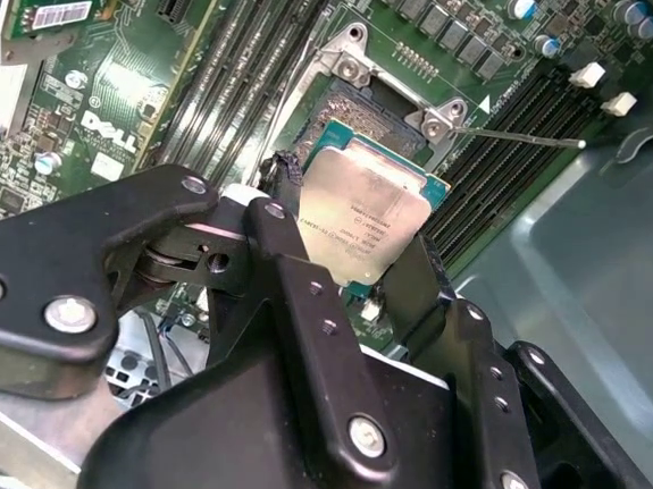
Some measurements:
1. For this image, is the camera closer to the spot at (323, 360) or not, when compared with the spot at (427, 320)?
Yes.
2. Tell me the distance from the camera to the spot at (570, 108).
Approximately 0.202 m.
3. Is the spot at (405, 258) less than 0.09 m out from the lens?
No.
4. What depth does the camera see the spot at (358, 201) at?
Approximately 0.148 m.
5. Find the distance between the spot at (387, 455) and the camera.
Approximately 0.062 m.
